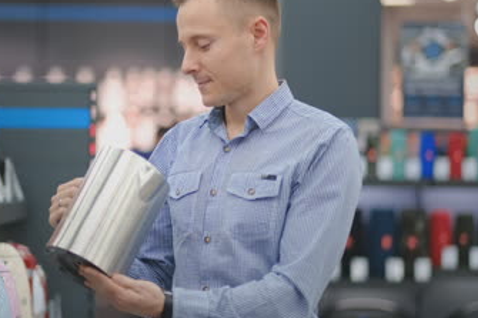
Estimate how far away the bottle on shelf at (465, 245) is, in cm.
583.2
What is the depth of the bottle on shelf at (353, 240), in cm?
580.1
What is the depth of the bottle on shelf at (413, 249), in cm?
580.1
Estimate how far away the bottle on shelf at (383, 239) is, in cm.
577.7
